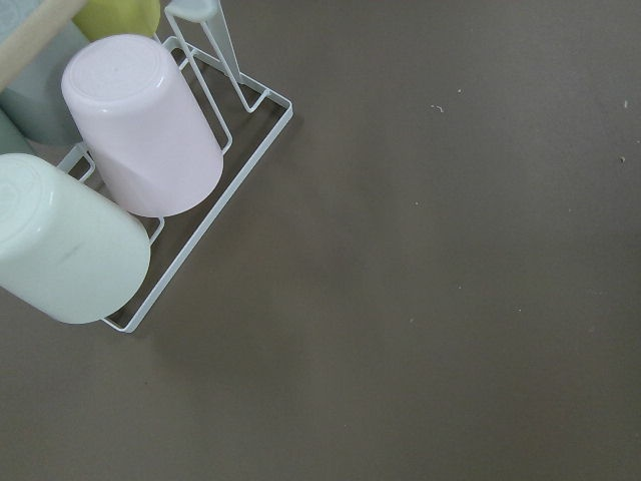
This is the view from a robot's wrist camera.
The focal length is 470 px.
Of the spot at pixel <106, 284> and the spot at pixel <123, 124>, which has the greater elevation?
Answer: The spot at pixel <123, 124>
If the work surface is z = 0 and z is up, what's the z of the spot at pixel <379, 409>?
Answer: Around 0.0 centimetres
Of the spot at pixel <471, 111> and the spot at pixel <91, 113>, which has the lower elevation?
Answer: The spot at pixel <471, 111>
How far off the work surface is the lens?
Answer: Around 35.4 centimetres
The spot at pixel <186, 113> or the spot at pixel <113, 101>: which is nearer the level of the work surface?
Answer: The spot at pixel <186, 113>
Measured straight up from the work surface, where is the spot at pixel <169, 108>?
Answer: Around 14.6 centimetres
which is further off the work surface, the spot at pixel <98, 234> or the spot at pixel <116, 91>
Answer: The spot at pixel <116, 91>
